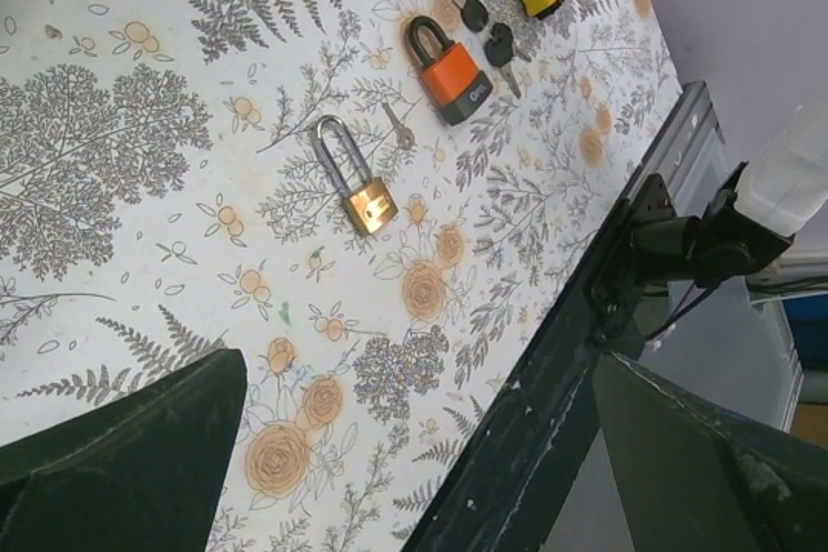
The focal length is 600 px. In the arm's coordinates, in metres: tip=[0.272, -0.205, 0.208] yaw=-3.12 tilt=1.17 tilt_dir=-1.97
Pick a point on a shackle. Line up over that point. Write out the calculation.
Shackle: at (326, 125)
Spot straight below the gripper: (145, 364)
Gap right in the image ≈ 0.094 m
Gap up in the image ≈ 0.143 m
Image right, in the arm's axes = (cos(yaw), sin(yaw)) = (cos(-3.12), sin(-3.12)) = (-1.000, -0.022)
Image up, in the arm's axes = (-sin(yaw), cos(yaw)) = (0.022, -1.000)
Move = gap right * image right + gap up * image up = 0.094 * (-1.000, -0.022) + 0.143 * (0.022, -1.000) = (-0.091, -0.145) m
Target = tip + move = (0.272, -0.205) + (-0.091, -0.145) = (0.181, -0.350) m
Distance to move = sqrt((-0.091)^2 + (-0.145)^2) = 0.171 m
Lined up before the move (within 0.02 m)? 0.171 >= 0.02, so no
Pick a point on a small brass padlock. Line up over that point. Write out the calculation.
Small brass padlock: at (367, 203)
Spot straight below the gripper: (145, 364)
Gap right in the image ≈ 0.120 m
Gap up in the image ≈ 0.097 m
Image right, in the arm's axes = (cos(yaw), sin(yaw)) = (cos(-3.12), sin(-3.12)) = (-1.000, -0.022)
Image up, in the arm's axes = (-sin(yaw), cos(yaw)) = (0.022, -1.000)
Move = gap right * image right + gap up * image up = 0.120 * (-1.000, -0.022) + 0.097 * (0.022, -1.000) = (-0.118, -0.100) m
Target = tip + move = (0.272, -0.205) + (-0.118, -0.100) = (0.154, -0.305) m
Distance to move = sqrt((-0.118)^2 + (-0.100)^2) = 0.155 m
Lined up before the move (within 0.02 m)? 0.155 >= 0.02, so no
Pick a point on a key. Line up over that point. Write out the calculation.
Key: at (473, 11)
Spot straight below the gripper: (145, 364)
Gap right in the image ≈ 0.215 m
Gap up in the image ≈ 0.264 m
Image right, in the arm's axes = (cos(yaw), sin(yaw)) = (cos(-3.12), sin(-3.12)) = (-1.000, -0.022)
Image up, in the arm's axes = (-sin(yaw), cos(yaw)) = (0.022, -1.000)
Move = gap right * image right + gap up * image up = 0.215 * (-1.000, -0.022) + 0.264 * (0.022, -1.000) = (-0.209, -0.269) m
Target = tip + move = (0.272, -0.205) + (-0.209, -0.269) = (0.063, -0.474) m
Distance to move = sqrt((-0.209)^2 + (-0.269)^2) = 0.341 m
Lined up before the move (within 0.02 m)? 0.341 >= 0.02, so no
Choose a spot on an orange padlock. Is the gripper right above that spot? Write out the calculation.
Orange padlock: at (453, 79)
Spot straight below the gripper: (145, 364)
Gap right in the image ≈ 0.180 m
Gap up in the image ≈ 0.194 m
Image right, in the arm's axes = (cos(yaw), sin(yaw)) = (cos(-3.12), sin(-3.12)) = (-1.000, -0.022)
Image up, in the arm's axes = (-sin(yaw), cos(yaw)) = (0.022, -1.000)
Move = gap right * image right + gap up * image up = 0.180 * (-1.000, -0.022) + 0.194 * (0.022, -1.000) = (-0.176, -0.198) m
Target = tip + move = (0.272, -0.205) + (-0.176, -0.198) = (0.096, -0.403) m
Distance to move = sqrt((-0.176)^2 + (-0.198)^2) = 0.265 m
Lined up (within 0.02 m)? 0.265 >= 0.02, so no
